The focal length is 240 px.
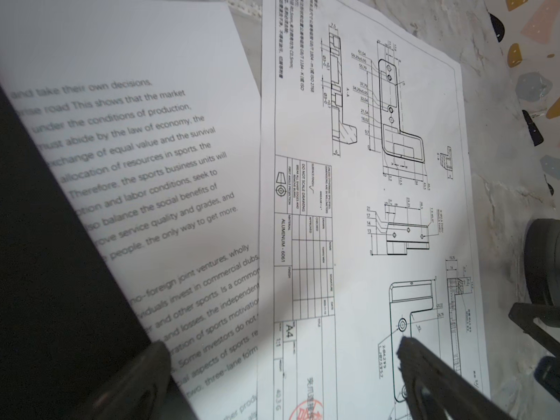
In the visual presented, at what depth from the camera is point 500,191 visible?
0.785 ft

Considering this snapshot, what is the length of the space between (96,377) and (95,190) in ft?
0.216

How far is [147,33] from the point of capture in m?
0.112

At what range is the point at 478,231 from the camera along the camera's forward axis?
21.2 centimetres

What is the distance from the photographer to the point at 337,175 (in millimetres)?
148

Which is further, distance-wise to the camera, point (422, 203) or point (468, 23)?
point (468, 23)

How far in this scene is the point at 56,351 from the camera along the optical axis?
0.268ft

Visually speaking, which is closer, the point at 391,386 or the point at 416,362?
the point at 416,362

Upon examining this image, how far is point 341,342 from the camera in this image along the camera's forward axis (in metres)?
0.133

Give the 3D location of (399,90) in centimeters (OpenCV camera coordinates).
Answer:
(9.4, -8.7, 18.7)

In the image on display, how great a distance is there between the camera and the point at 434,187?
191mm

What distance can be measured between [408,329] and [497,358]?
0.123 m

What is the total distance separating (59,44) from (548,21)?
48.3cm

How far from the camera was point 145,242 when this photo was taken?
9.9 centimetres

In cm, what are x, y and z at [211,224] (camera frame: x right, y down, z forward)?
(-3.3, 0.7, 11.2)

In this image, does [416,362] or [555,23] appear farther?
[555,23]

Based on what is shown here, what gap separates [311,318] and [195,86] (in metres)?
0.127

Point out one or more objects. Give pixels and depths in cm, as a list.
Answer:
- text sheet [155,145]: 10.6 cm
